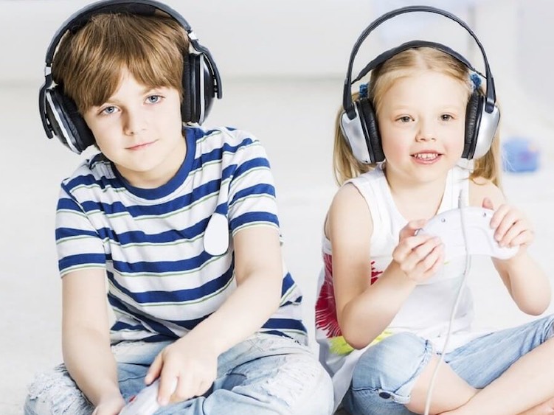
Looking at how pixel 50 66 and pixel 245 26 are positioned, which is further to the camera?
pixel 245 26

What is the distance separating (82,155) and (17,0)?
556mm

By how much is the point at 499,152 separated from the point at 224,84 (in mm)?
1803

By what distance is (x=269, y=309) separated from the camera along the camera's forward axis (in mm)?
1258

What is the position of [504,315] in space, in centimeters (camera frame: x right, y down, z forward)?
(47, 22, 191)

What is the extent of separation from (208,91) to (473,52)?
80.6 inches

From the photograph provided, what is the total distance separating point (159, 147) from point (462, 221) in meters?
0.44

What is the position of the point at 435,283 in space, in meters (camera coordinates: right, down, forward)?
(0.25, 0.12, 1.46)

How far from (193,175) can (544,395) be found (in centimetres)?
61

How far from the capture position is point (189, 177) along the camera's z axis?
140 cm

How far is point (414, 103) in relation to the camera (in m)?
1.38

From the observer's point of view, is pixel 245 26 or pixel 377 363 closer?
pixel 377 363

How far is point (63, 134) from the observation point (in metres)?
1.31

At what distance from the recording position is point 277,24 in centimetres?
301

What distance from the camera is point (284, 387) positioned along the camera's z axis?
4.02 ft

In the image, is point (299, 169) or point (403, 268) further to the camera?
point (299, 169)

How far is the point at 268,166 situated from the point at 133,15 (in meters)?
0.30

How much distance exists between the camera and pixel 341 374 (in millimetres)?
1414

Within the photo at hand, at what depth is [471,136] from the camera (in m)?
1.39

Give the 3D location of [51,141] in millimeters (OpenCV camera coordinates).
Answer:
(-789, -230, 3229)

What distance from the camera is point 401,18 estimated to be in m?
3.04
